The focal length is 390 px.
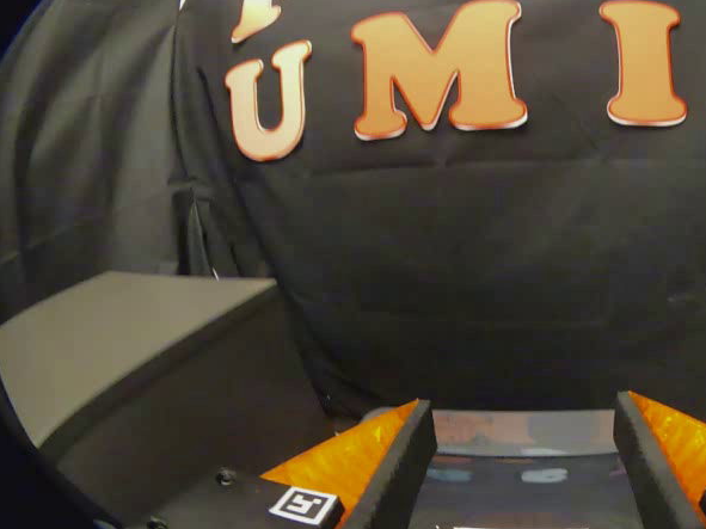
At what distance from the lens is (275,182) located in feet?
3.307

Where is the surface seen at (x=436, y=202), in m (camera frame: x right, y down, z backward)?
(0.179, -0.155, -0.815)

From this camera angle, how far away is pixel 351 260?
0.983 meters

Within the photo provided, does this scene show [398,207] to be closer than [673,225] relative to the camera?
No

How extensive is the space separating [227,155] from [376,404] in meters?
1.003

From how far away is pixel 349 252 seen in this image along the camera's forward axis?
97.3cm

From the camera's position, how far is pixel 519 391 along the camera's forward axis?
2.973 feet

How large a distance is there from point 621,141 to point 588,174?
0.109 metres

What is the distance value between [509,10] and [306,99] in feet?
1.749

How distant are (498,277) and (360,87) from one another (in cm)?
59.7

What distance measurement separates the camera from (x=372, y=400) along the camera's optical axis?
4.080 feet

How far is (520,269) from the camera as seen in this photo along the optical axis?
777 mm

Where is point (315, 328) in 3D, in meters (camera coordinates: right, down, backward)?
(-0.124, 0.219, -1.166)

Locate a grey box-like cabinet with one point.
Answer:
[133, 343]

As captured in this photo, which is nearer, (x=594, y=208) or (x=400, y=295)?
(x=594, y=208)

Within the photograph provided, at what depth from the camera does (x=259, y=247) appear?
1166 millimetres

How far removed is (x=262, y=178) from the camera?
3.389 feet
